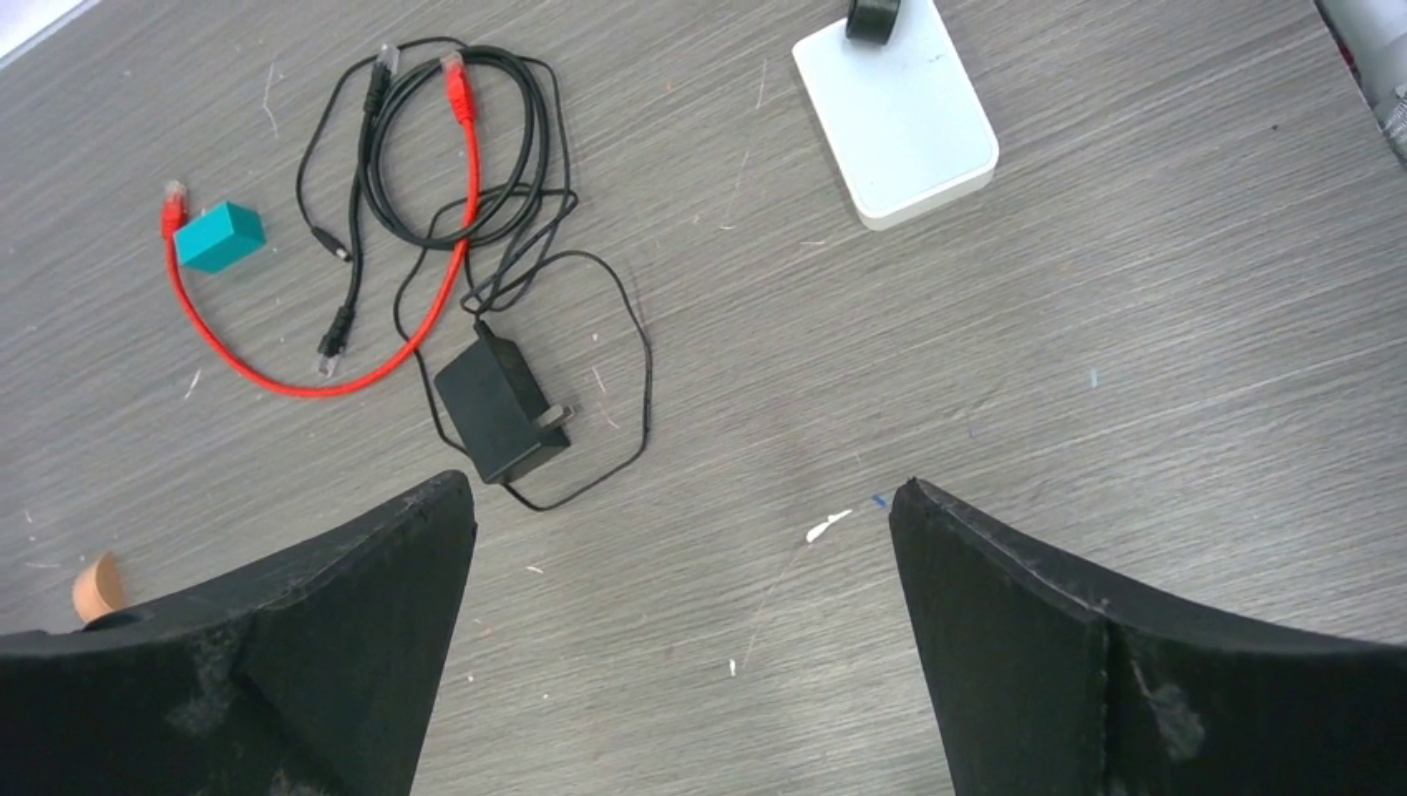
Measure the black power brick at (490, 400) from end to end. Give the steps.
True size ≈ 7.6 cm
Edges: (456, 358), (540, 463)
Apparent size = √((540 - 456)² + (463 - 358)²) = 134 px
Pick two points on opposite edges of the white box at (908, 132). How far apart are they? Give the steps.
True size ≈ 8.6 cm
Edges: (871, 45), (939, 204)
Apparent size = √((939 - 871)² + (204 - 45)²) = 173 px
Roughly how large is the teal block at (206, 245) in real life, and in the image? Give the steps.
True size ≈ 6.0 cm
Edges: (178, 261), (257, 216)
Apparent size = √((257 - 178)² + (261 - 216)²) = 91 px
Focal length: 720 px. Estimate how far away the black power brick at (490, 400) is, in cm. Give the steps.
Depth = focal length · true size / apparent size = 720 · 7.6 / 134 = 40.8 cm
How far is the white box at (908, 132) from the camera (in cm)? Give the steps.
Depth = focal length · true size / apparent size = 720 · 8.6 / 173 = 35.8 cm
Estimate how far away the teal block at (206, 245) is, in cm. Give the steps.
Depth = focal length · true size / apparent size = 720 · 6.0 / 91 = 47.5 cm
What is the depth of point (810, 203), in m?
0.378
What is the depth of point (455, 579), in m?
0.139
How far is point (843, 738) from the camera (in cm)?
35.4
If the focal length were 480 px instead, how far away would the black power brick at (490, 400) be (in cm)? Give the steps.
Depth = focal length · true size / apparent size = 480 · 7.6 / 134 = 27.2 cm
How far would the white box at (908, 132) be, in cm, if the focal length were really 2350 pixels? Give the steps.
Depth = focal length · true size / apparent size = 2350 · 8.6 / 173 = 116.8 cm
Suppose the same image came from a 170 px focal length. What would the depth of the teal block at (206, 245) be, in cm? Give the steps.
Depth = focal length · true size / apparent size = 170 · 6.0 / 91 = 11.2 cm
